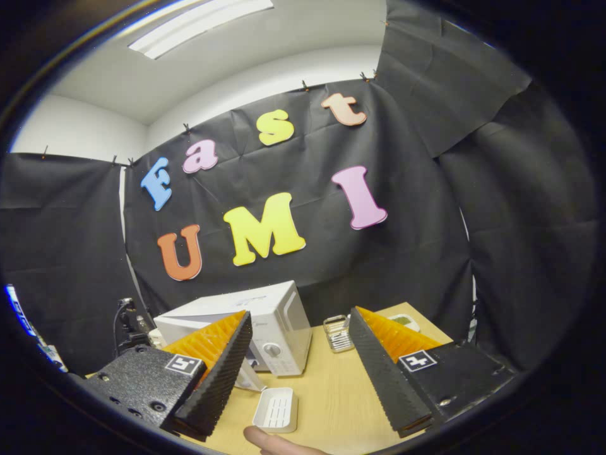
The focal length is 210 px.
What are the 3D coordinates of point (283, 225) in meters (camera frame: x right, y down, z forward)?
(-0.086, -0.008, 0.907)

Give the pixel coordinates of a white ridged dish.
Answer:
[276,409]

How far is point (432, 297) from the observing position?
28.10 inches

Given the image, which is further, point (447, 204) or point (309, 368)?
point (447, 204)

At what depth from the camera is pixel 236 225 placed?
948 millimetres

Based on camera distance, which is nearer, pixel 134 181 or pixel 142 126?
pixel 134 181

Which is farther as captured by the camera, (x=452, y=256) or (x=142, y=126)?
(x=142, y=126)

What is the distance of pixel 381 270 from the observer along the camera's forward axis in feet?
2.581

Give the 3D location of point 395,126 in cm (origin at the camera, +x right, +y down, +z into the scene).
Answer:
(46.5, -56.4, 81.4)

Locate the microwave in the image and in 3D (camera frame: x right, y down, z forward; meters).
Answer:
(279, 322), at (-0.050, 0.239, 0.404)

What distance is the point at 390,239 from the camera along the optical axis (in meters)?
0.792

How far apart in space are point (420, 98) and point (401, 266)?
2.851 feet

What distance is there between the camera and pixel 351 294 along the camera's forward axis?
798 mm

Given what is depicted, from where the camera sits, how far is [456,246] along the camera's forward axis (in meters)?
0.696

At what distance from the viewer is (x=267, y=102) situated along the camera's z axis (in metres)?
1.011

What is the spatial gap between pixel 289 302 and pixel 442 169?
867 millimetres

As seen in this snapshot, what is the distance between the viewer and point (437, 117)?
589 mm

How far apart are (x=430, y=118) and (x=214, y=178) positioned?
44.21 inches

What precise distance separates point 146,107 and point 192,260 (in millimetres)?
2144
